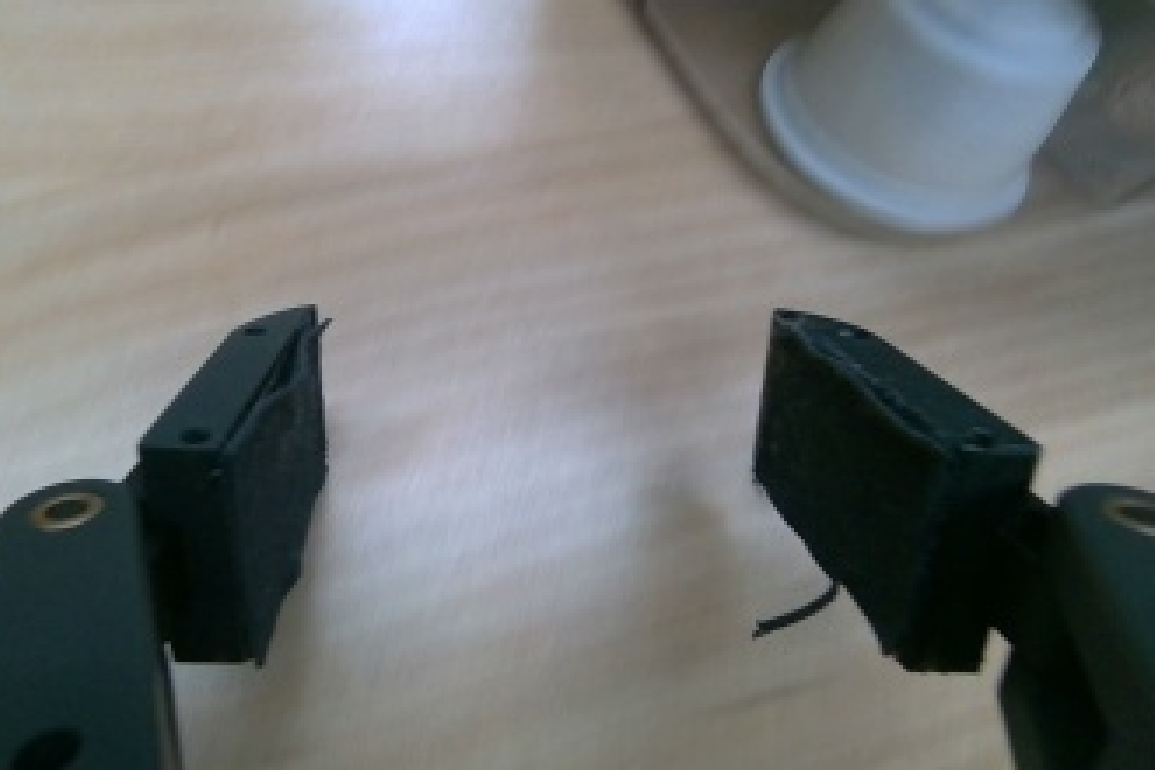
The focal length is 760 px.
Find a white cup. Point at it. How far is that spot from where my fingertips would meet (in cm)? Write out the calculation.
Where the fingertips would meet: pixel (537, 364), depth ≈ 11.2 cm
White cup: pixel (918, 96), depth ≈ 12.7 cm
Forward = object depth − fingertip depth = 12.7 − 11.2 = 1.5 cm
Right of the fingertips ≈ 6.6 cm
Down from the fingertips ≈ -4.5 cm
Straight-line distance = √(forward² + right² + down²) = √(1.5² + 6.6² + (-4.5)²) = 8.1 cm
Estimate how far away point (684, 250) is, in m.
0.134
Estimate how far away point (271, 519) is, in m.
0.072
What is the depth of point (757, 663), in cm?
10.2
